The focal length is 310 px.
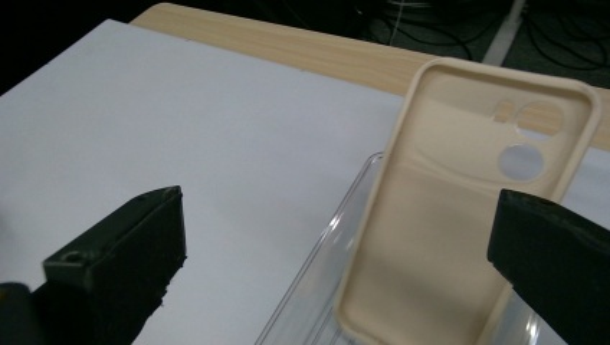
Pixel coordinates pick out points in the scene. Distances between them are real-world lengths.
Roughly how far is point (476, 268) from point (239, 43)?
0.381m

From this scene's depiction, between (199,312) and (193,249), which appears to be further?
(193,249)

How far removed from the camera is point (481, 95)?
16.6cm

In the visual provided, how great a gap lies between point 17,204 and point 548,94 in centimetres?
47.3

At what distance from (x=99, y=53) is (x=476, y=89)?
0.531 m

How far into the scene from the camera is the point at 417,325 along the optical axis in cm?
18.8

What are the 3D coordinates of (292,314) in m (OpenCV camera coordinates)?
(-0.008, 0.098, 0.216)

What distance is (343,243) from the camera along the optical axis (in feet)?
0.770

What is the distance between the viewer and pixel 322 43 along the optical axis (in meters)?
0.380

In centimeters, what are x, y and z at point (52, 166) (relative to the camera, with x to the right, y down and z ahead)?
(-29.1, -0.7, 35.8)

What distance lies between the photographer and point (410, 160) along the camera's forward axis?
180mm

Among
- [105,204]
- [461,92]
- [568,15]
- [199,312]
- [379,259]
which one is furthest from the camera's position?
[568,15]

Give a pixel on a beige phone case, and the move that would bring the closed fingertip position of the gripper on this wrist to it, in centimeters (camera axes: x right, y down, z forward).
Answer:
(461,216), offset (7.9, 1.8, 6.2)

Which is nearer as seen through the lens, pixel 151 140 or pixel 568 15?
pixel 151 140

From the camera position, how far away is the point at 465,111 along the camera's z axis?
0.170m

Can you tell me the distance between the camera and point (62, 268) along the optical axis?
53 millimetres

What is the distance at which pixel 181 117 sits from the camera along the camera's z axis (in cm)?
35.3

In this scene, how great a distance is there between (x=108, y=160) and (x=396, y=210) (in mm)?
315

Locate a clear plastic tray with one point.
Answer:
(317, 265)
